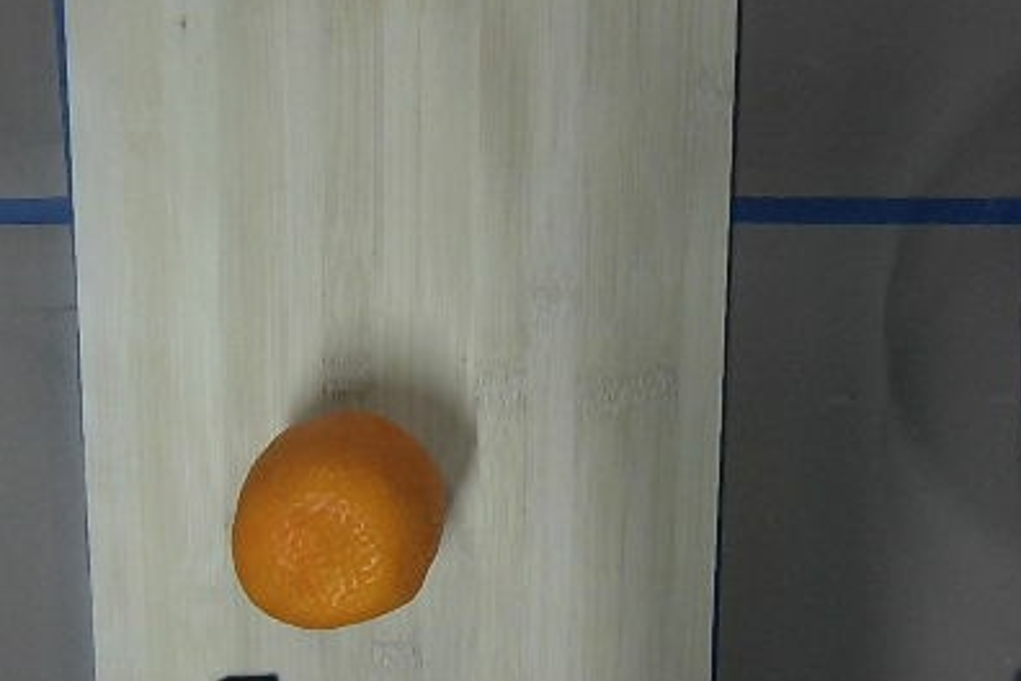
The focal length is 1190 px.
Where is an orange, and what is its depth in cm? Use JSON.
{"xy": [341, 519], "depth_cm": 39.1}
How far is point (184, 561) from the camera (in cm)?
46.4
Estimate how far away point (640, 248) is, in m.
0.442
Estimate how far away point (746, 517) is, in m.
0.467
